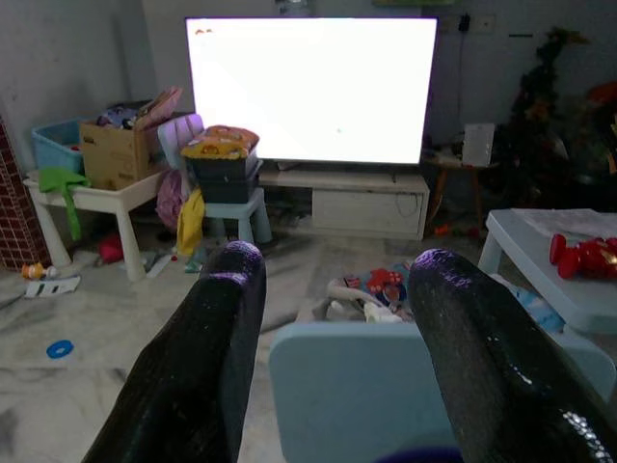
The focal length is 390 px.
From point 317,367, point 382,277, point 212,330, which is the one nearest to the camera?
point 212,330

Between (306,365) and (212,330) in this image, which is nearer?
(212,330)

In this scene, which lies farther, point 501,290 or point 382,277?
point 382,277

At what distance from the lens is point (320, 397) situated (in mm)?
434

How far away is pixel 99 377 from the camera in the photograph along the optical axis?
45.68 inches

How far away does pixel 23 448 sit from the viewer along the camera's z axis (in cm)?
96.1

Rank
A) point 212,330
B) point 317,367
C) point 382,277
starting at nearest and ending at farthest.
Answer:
point 212,330 < point 317,367 < point 382,277

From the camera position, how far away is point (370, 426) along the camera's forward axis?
0.439 metres

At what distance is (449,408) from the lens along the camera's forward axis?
7.6cm

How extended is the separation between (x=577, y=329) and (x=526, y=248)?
0.236 meters

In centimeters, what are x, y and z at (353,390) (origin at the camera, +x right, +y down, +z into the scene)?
(4.7, 18.0, 42.9)

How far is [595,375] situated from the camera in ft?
1.320

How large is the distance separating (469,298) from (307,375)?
0.388m

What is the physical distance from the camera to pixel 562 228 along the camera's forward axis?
1036 mm

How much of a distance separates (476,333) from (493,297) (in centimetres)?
1.1

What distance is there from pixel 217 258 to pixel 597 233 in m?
1.178

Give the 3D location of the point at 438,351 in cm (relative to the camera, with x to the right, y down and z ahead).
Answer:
(2.5, 2.4, 7.6)

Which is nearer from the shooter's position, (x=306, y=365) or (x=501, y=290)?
(x=501, y=290)

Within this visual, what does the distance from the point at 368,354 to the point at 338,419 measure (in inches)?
3.50

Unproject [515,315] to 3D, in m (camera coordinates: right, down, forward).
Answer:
(0.036, 0.016, 0.069)

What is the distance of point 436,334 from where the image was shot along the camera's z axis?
7.8 centimetres

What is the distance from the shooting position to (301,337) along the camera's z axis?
1.379ft

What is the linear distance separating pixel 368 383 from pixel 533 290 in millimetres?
1291
